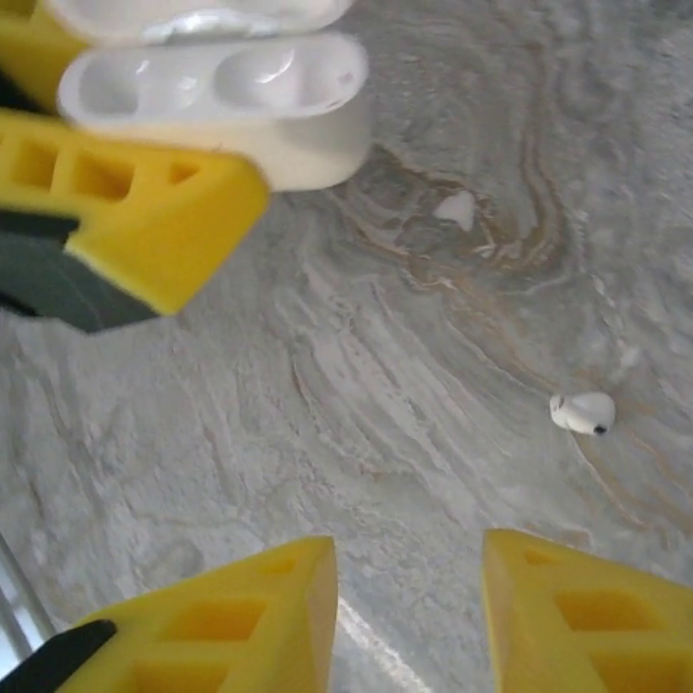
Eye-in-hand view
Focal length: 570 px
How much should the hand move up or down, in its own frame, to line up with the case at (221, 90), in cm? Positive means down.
-7
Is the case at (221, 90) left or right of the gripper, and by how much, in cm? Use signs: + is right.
-3
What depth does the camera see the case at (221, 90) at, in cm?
10
